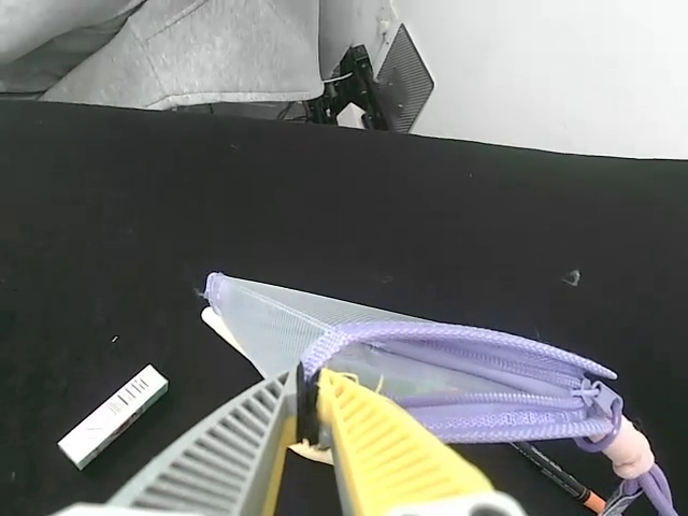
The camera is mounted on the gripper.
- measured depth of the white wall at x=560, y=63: 789 millimetres.
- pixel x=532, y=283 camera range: 431 millimetres.
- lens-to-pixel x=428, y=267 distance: 405 millimetres.
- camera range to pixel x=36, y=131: 359 millimetres.
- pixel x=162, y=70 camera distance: 498 millimetres.
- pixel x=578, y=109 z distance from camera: 767 millimetres.
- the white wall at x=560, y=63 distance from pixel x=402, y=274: 598 millimetres.
